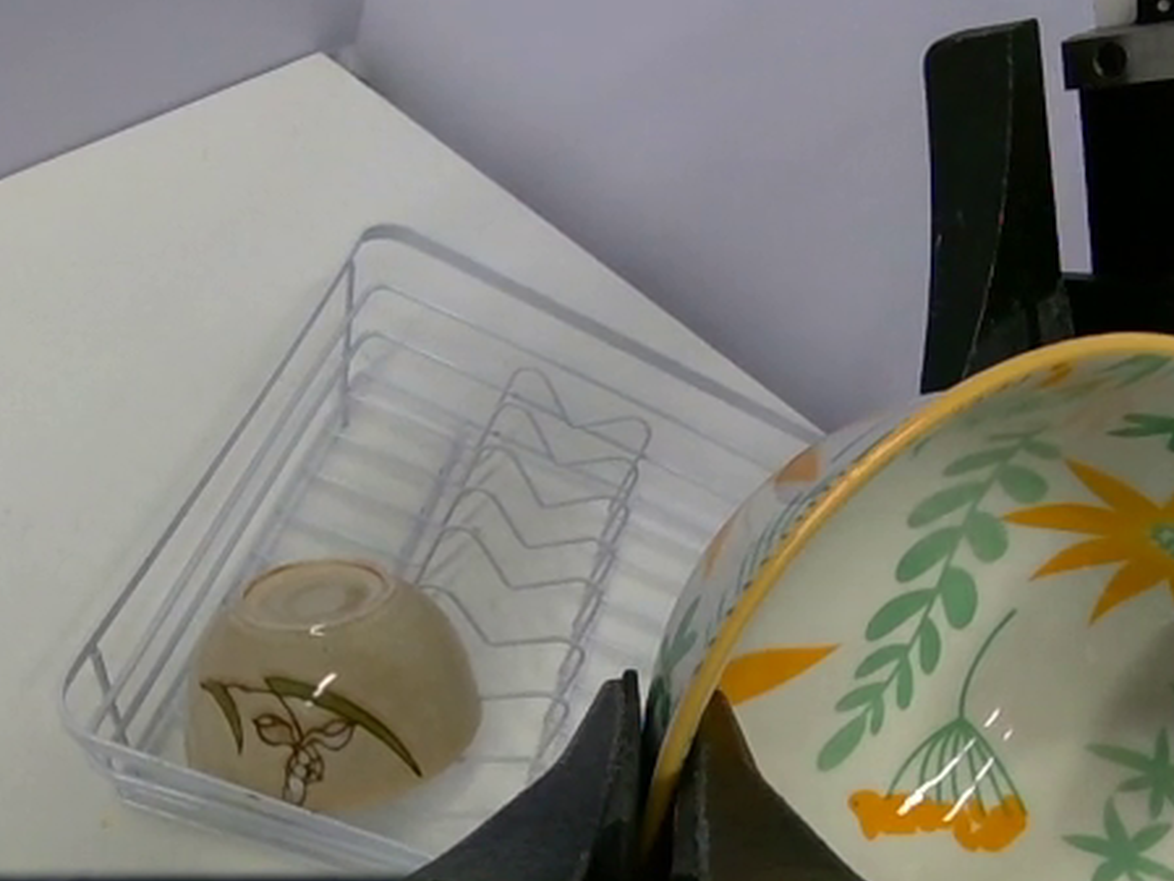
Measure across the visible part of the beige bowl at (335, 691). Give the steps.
Real size ≈ 10.6 cm
Opposite edges: (204, 639), (473, 734)
Size in pixels = √((473 − 204)² + (734 − 639)²) = 285 px
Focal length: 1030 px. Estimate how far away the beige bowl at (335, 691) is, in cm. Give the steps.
Distance from the camera = focal length × real size ÷ size in pixels = 1030 × 10.6 ÷ 285 = 38.3 cm
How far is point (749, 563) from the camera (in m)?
0.117
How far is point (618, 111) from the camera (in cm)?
72.4
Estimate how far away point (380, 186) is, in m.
0.695
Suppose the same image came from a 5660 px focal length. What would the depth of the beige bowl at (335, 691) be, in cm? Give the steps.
Distance from the camera = focal length × real size ÷ size in pixels = 5660 × 10.6 ÷ 285 = 210.5 cm
